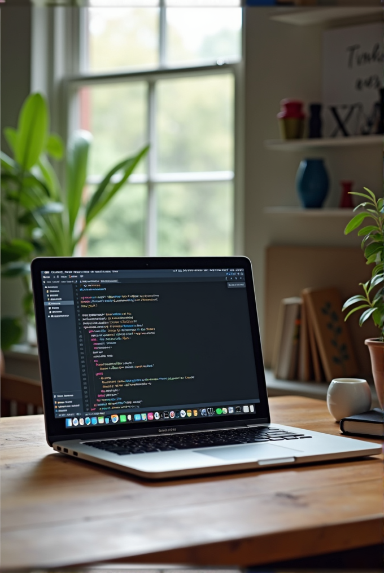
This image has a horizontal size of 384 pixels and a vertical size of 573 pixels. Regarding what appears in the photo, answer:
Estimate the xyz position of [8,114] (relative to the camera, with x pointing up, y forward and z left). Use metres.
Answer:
(0.92, 3.91, 0.98)

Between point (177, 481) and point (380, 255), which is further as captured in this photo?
point (380, 255)

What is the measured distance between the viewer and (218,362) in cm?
126

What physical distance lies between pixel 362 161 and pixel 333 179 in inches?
5.7

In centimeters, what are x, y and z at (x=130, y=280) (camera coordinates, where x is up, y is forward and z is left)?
(1, 124, 10)

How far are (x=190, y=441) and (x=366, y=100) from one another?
78.5 inches

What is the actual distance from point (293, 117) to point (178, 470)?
210 cm

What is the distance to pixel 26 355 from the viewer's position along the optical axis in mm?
3656

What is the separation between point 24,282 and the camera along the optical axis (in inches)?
148

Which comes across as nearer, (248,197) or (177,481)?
(177,481)

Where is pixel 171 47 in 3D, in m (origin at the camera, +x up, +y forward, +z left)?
(1.15, 3.53, 0.10)

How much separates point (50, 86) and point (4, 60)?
268 millimetres

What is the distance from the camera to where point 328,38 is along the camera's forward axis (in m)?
2.86

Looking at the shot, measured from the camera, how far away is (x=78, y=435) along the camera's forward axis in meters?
1.14

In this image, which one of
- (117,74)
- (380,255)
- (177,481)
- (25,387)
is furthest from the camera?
(117,74)

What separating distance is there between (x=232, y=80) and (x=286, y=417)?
7.41 feet

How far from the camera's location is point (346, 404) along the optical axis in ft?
4.47

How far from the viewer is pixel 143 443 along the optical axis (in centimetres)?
112

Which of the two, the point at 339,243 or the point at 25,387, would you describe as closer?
the point at 25,387

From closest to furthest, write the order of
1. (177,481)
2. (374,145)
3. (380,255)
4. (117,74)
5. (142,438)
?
(177,481)
(142,438)
(380,255)
(374,145)
(117,74)

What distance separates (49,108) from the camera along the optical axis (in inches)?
154

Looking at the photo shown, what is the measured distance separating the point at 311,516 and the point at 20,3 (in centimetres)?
296

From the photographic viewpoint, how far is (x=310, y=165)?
110 inches
